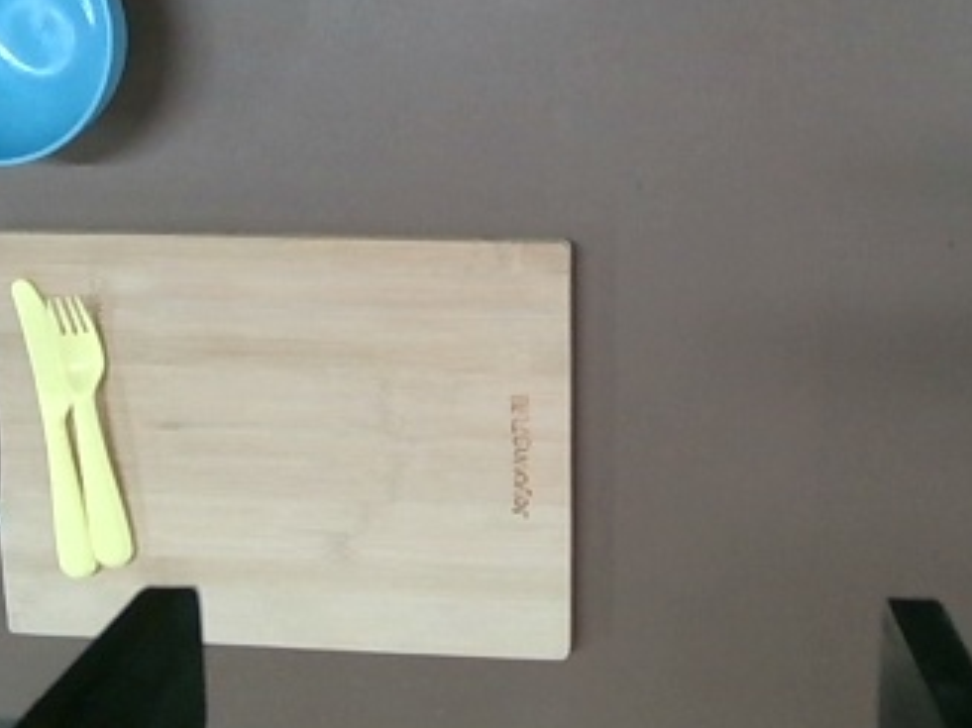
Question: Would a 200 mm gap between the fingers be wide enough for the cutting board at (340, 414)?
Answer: no

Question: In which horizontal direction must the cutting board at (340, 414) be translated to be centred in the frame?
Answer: right

